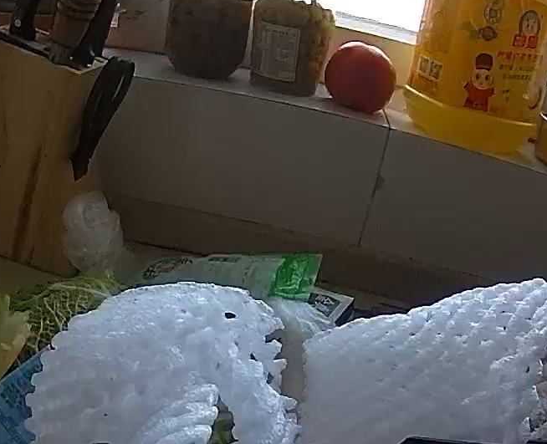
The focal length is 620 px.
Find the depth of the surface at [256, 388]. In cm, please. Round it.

About 17 cm.

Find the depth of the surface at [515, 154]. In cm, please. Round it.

About 60 cm.

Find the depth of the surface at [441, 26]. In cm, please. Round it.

About 53 cm.

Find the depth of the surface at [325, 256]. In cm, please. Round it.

About 61 cm.

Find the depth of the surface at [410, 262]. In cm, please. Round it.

About 61 cm.

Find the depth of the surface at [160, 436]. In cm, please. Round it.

About 14 cm.

